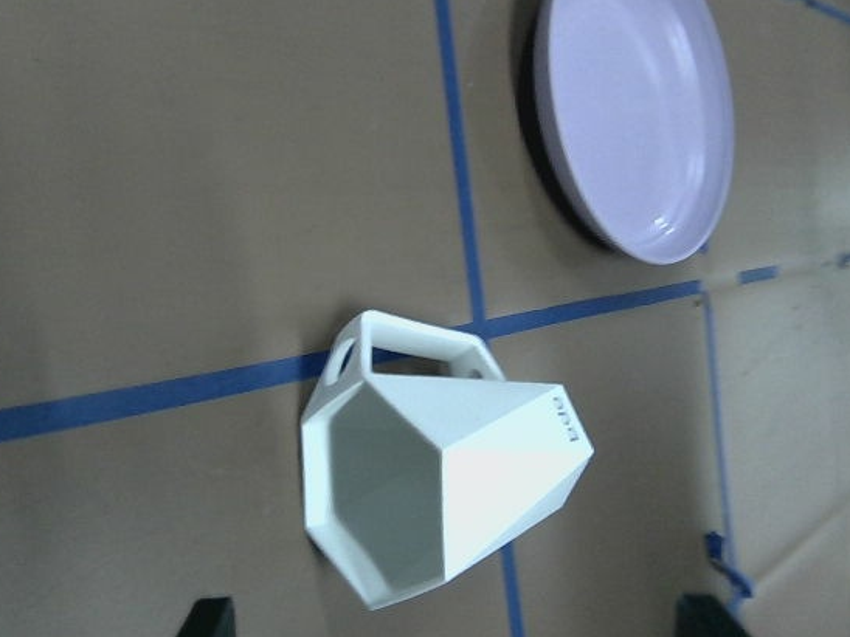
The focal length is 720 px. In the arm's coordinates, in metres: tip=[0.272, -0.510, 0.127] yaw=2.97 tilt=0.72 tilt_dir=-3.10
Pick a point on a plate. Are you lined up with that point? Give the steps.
Plate: pixel (632, 79)
Going straight down, the gripper lands at: (204, 517)
Error right in the picture ≈ 0.280 m
Error up in the picture ≈ 0.230 m
Picture right, in the arm's axes = (cos(yaw), sin(yaw)) = (cos(2.97), sin(2.97)) = (-0.985, 0.171)
Picture up, in the arm's axes = (-sin(yaw), cos(yaw)) = (-0.171, -0.985)
Move = error right × picture right + error up × picture up = 0.280 × (-0.985, 0.171) + 0.230 × (-0.171, -0.985) = (-0.315, -0.179) m
Target = tip + move = (0.272, -0.510) + (-0.315, -0.179) = (-0.043, -0.689) m
Length of the move = √((-0.315)² + (-0.179)²) = 0.362 m
Lined up (within 0.02 m)? 0.362 ≥ 0.02, so no
